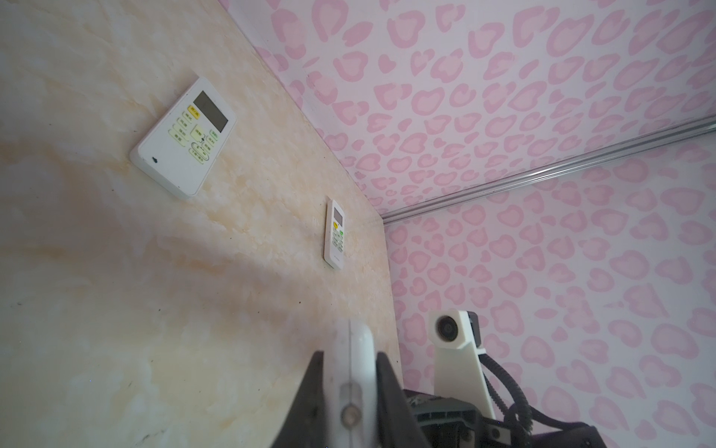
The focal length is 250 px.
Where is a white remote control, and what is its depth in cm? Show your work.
Position in the image: (334, 213)
Opposite edges: (333, 267), (335, 202)
Span in the image = sqrt((335 - 333)**2 + (267 - 202)**2) = 65 px
Actual span ~ 13.1 cm
Distance from the camera = focal length * actual span / span in the image = 250 * 13.1 / 65 = 50.4 cm
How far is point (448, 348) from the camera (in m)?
0.236
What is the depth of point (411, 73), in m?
0.508
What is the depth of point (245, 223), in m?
0.303
